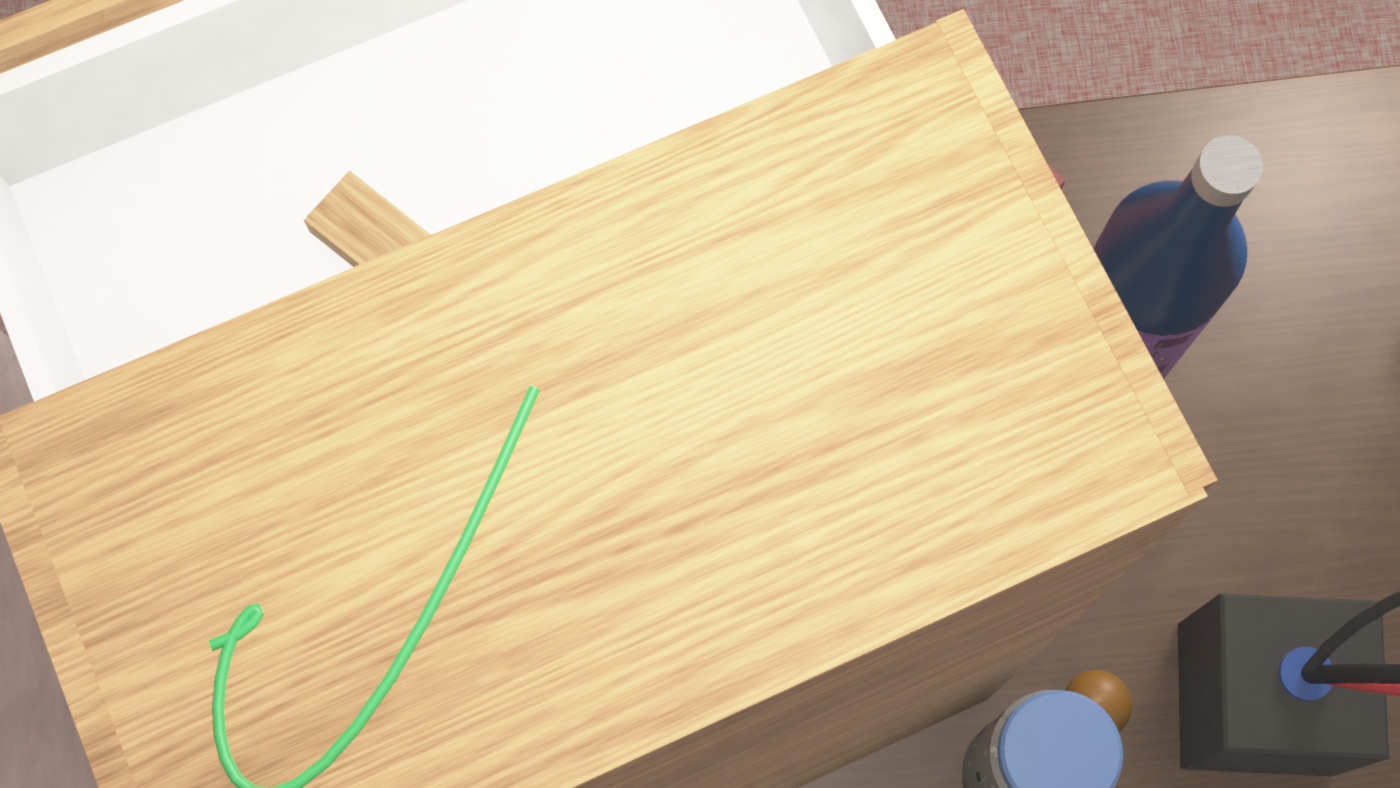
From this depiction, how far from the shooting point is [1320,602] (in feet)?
3.650

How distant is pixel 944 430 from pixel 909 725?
0.445 metres

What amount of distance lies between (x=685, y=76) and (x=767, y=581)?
253mm

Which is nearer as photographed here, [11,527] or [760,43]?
[11,527]

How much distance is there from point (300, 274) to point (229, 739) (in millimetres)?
221

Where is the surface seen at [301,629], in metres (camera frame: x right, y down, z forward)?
(-0.132, 0.078, 0.678)

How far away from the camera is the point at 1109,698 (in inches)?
45.77

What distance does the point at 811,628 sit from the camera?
679 millimetres

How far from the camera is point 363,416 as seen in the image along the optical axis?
698 mm

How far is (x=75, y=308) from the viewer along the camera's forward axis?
0.814 meters

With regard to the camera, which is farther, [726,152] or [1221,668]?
[1221,668]

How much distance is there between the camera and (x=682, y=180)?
722 millimetres

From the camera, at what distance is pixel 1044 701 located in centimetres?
106.1

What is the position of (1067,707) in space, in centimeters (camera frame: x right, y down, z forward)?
(19.1, 16.3, 106.0)

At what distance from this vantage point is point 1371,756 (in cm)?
109.1

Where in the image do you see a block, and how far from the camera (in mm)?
[360, 222], 809 mm

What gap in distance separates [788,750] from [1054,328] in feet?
0.926
